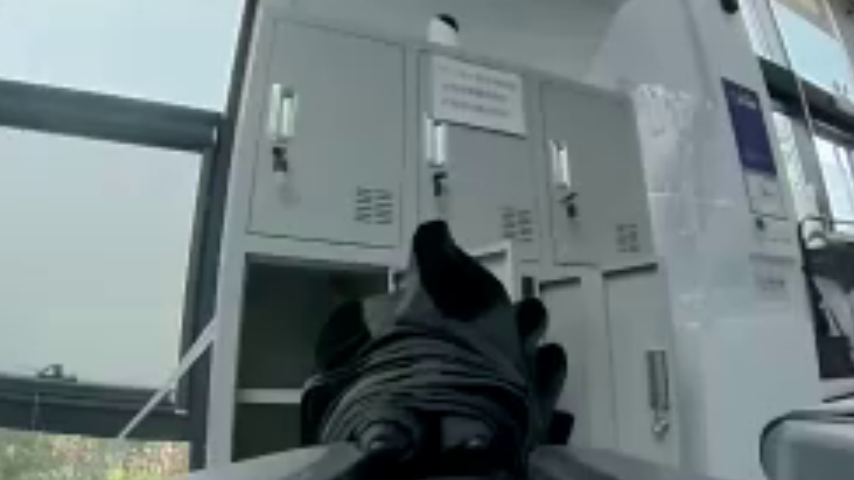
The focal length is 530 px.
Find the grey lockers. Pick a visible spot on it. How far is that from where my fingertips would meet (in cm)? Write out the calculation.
Where the fingertips would meet: at (477, 437), depth ≈ 11.0 cm
Grey lockers: at (369, 176), depth ≈ 90.3 cm
Forward = object depth − fingertip depth = 90.3 − 11.0 = 79.3 cm
Right of the fingertips ≈ -13.3 cm
Down from the fingertips ≈ -8.5 cm
Distance = √(forward² + right² + down²) = √(79.3² + (-13.3)² + (-8.5)²) = 80.9 cm
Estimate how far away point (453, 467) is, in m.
0.107
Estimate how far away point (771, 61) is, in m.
3.067
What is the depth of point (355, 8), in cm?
153.1
